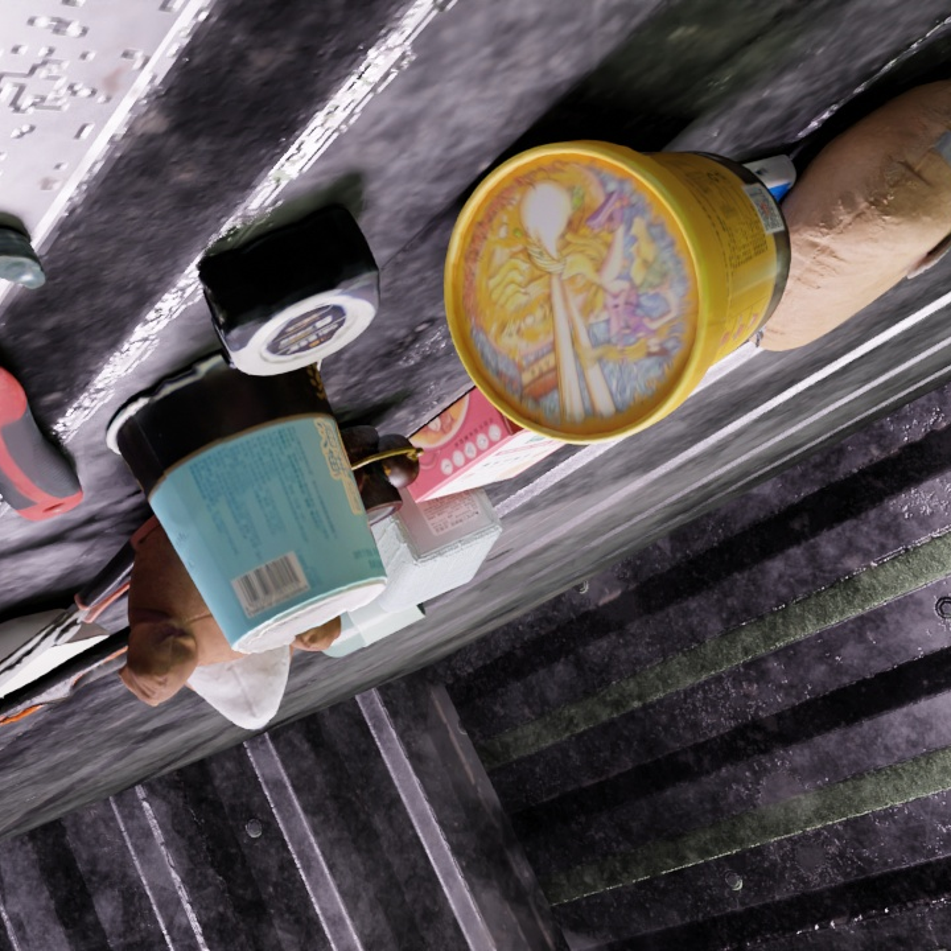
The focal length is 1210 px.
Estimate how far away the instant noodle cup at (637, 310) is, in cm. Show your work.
Opposite edges: (443, 291), (784, 291)
True size ~ 14.4 cm
Apparent size = 784 - 443 = 341 px
Distance = focal length * true size / apparent size = 1210 * 14.4 / 341 = 51.1 cm
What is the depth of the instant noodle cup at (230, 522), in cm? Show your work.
Opposite edges: (194, 363), (332, 619)
True size ~ 13.7 cm
Apparent size = sqrt((332 - 194)**2 + (619 - 363)**2) = 291 px
Distance = focal length * true size / apparent size = 1210 * 13.7 / 291 = 57.0 cm
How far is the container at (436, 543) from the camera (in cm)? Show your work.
Opposite edges: (371, 529), (501, 529)
True size ~ 10.1 cm
Apparent size = 501 - 371 = 130 px
Distance = focal length * true size / apparent size = 1210 * 10.1 / 130 = 94.0 cm
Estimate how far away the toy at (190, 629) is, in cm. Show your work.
Opposite edges: (132, 535), (332, 645)
True size ~ 13.1 cm
Apparent size = sqrt((332 - 132)**2 + (645 - 535)**2) = 228 px
Distance = focal length * true size / apparent size = 1210 * 13.1 / 228 = 69.5 cm
